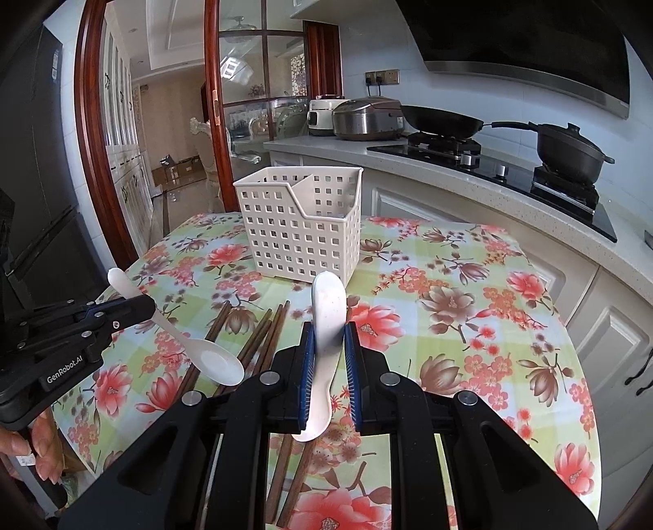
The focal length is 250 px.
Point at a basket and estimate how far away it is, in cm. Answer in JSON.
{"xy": [302, 212], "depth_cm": 28.1}
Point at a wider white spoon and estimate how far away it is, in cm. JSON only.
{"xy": [212, 359], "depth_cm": 20.2}
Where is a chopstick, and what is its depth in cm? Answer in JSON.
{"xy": [191, 376], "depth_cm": 23.1}
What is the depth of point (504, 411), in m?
0.17
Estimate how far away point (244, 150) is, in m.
1.38
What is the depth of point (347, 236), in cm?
30.1
